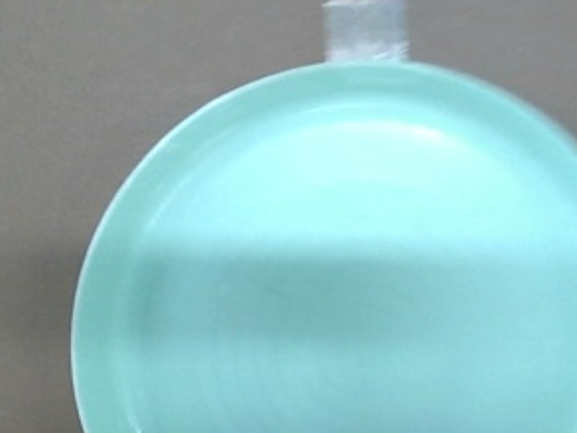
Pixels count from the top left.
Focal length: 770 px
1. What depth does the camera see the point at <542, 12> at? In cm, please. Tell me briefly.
It's about 24.6 centimeters away.
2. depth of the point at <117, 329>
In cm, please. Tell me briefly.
Estimated at 24.9 centimeters.
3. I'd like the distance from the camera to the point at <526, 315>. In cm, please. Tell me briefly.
Somewhere near 24.6 centimeters.
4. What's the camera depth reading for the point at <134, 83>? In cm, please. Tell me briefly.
I'd say 25.4 centimeters.
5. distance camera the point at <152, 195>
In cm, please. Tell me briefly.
It's about 24.6 centimeters away.
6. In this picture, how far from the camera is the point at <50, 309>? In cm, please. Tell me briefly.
Around 25.9 centimeters.
